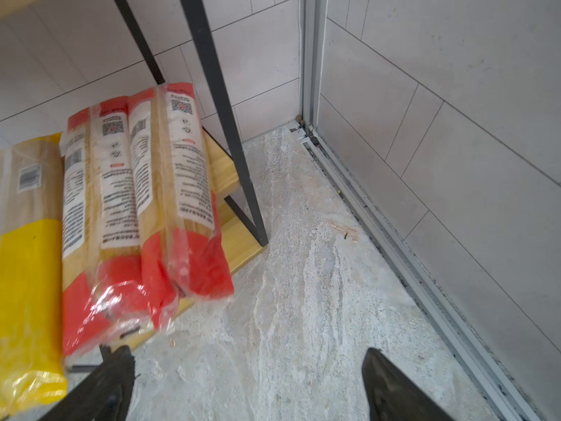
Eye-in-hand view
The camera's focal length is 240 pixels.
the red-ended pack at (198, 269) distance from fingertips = 78 millimeters
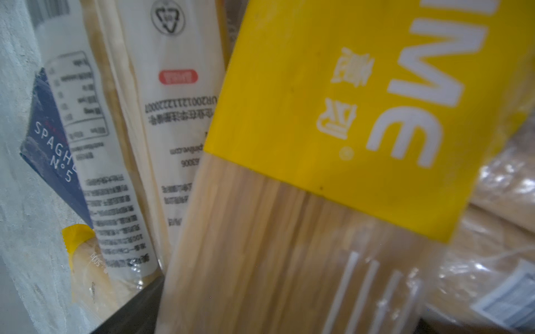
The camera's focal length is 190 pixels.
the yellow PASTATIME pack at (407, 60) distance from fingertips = 100 millimeters
